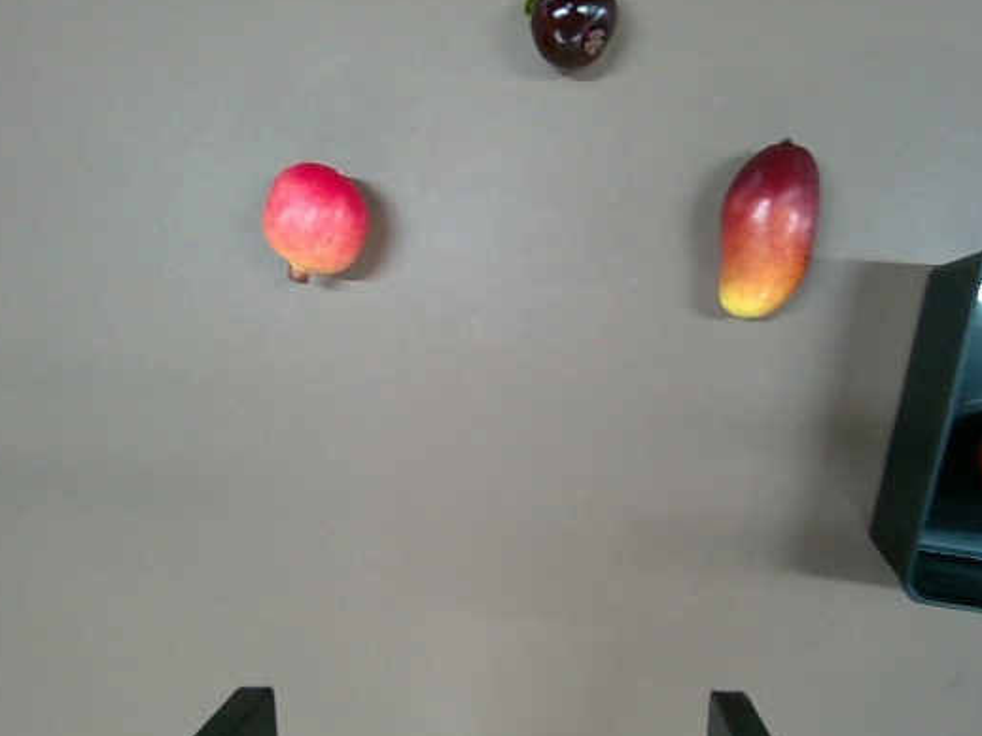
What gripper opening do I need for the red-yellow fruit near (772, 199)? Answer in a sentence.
It measures about 0.065 m.
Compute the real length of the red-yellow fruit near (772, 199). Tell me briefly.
around 0.115 m
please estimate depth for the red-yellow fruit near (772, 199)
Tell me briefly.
Roughly 0.499 m from the viewpoint.
